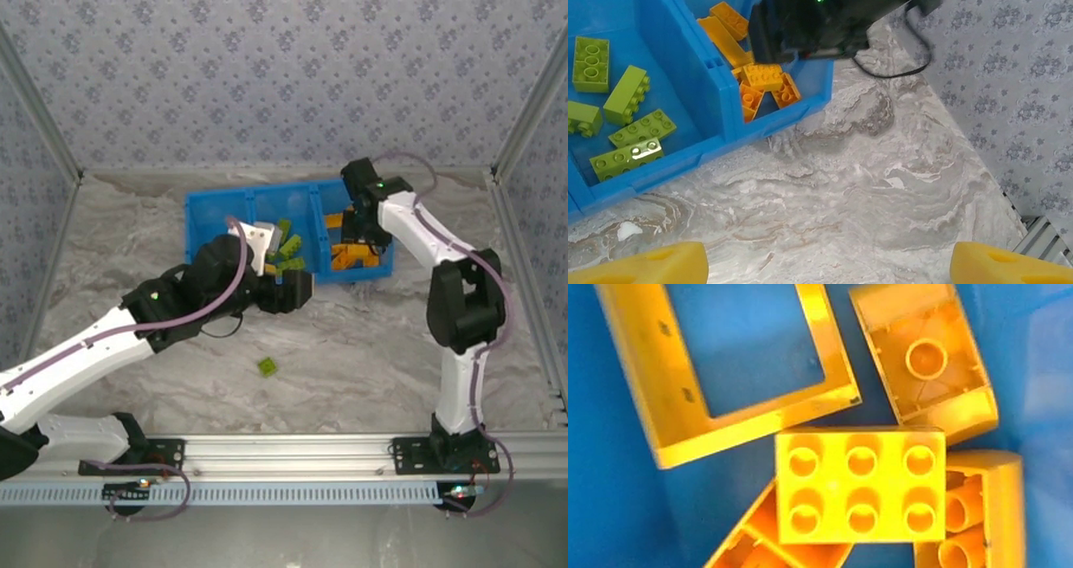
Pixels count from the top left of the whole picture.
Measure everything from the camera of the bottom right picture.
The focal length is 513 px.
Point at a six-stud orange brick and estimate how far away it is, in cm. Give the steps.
Pixel: (861, 484)
Opposite edges: (775, 488), (945, 483)
Span in the image = sqrt((945 - 775)**2 + (488 - 483)**2) = 170 px
Real span ~ 4.8 cm
Depth = focal length * real span / span in the image = 513 * 4.8 / 170 = 14.5 cm
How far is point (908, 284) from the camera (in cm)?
16.4
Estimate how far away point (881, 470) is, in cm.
14.4
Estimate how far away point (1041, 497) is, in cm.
15.7
